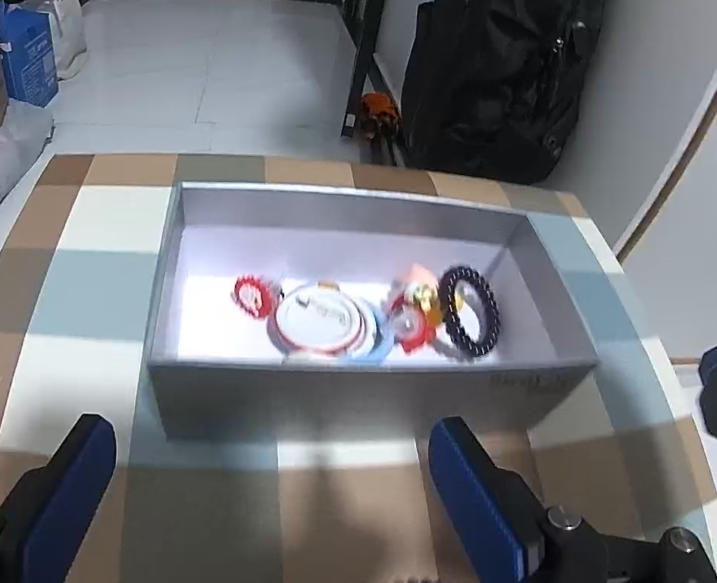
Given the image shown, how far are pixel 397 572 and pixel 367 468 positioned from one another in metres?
0.05

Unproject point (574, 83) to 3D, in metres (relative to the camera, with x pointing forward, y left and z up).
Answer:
(0.454, -0.254, 0.232)

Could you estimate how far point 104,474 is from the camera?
90 millimetres

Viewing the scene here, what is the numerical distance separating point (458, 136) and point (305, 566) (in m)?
0.50

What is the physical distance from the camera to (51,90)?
1.05 meters

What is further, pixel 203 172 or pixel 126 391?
pixel 203 172

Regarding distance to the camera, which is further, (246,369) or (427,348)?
(427,348)

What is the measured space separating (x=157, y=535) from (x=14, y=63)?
1.21 m

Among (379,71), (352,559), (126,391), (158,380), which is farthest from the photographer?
(379,71)

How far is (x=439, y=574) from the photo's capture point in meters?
0.17

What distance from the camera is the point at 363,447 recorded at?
20.0 centimetres

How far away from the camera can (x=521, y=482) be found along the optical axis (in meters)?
0.09

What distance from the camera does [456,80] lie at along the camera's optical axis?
505 millimetres

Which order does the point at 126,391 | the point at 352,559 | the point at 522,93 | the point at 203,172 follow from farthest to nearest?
1. the point at 522,93
2. the point at 203,172
3. the point at 126,391
4. the point at 352,559

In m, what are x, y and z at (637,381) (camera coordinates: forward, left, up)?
(0.264, -0.187, -0.056)

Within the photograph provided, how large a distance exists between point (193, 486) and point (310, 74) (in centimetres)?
149.9

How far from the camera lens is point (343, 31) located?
1.83 meters

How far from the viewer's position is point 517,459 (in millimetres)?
212

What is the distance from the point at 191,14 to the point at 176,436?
2.11 m

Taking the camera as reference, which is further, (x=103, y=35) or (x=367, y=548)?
(x=103, y=35)

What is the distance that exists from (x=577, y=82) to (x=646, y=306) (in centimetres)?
27.0

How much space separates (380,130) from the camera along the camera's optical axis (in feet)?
3.73

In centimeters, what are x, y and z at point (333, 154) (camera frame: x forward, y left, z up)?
(112.2, 5.5, 33.8)
